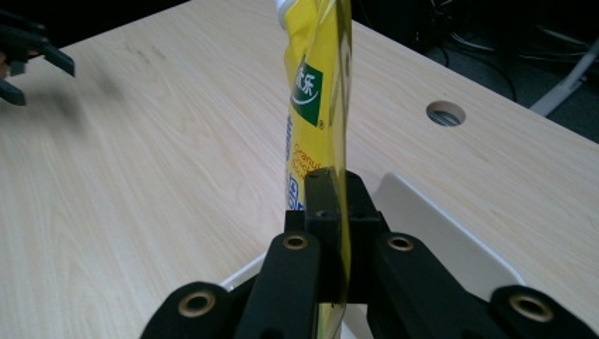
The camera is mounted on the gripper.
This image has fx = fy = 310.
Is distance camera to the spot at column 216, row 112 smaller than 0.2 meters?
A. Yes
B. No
B.
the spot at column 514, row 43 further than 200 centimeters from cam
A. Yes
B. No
B.
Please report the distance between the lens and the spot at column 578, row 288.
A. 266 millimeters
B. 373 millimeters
A.
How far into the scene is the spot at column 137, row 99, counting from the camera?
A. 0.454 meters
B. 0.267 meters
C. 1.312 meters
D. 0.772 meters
A.
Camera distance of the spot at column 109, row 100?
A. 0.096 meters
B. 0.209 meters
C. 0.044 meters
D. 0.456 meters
D.
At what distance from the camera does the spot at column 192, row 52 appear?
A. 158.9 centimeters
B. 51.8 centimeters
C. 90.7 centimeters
B.
